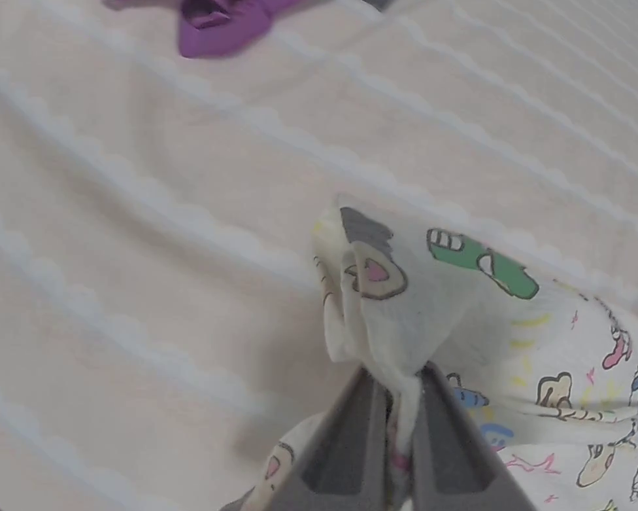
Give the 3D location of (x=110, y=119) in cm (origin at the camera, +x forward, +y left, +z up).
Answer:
(19.9, 14.0, 8.1)

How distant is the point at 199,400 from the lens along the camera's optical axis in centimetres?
17.6

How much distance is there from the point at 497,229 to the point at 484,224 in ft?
0.038

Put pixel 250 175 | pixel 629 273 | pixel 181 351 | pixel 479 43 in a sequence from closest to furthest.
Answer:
pixel 181 351 → pixel 250 175 → pixel 629 273 → pixel 479 43

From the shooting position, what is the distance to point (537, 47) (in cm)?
28.2

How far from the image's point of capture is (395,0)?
0.259m

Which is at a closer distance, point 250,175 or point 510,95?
point 250,175

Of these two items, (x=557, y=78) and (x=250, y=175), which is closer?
(x=250, y=175)

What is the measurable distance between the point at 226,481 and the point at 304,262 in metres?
0.126

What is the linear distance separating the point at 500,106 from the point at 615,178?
0.500 feet

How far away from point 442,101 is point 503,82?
0.273 feet

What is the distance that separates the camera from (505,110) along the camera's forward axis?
24.8 cm

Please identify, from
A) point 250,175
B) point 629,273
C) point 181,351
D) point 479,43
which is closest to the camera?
point 181,351

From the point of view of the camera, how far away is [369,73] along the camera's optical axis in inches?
9.23

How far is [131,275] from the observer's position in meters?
0.184

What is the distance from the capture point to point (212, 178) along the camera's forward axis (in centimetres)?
20.1

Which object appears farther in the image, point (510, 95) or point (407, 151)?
point (510, 95)

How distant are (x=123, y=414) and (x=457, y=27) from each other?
0.400 metres

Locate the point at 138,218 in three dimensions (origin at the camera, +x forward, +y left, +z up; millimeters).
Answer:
(190, 105, 18)

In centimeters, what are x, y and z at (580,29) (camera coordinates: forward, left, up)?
(31.6, -36.3, 31.4)

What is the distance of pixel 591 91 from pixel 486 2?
16.8 centimetres

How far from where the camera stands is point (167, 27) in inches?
8.63

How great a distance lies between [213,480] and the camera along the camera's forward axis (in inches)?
6.58
